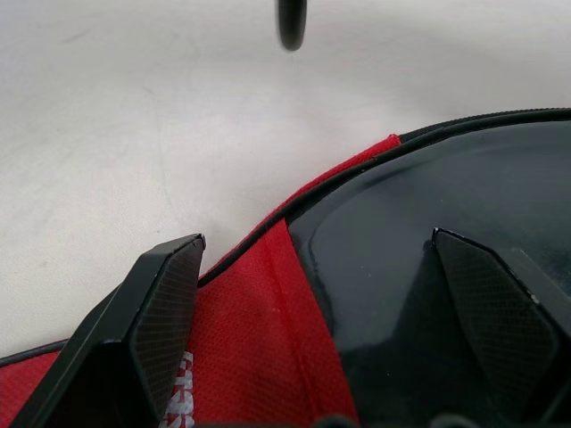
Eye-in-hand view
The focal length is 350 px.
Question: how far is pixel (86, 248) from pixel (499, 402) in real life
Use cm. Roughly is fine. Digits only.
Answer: 12

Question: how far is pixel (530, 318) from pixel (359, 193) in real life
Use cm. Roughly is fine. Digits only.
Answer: 6

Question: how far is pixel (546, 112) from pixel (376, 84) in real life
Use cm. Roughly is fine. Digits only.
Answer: 6

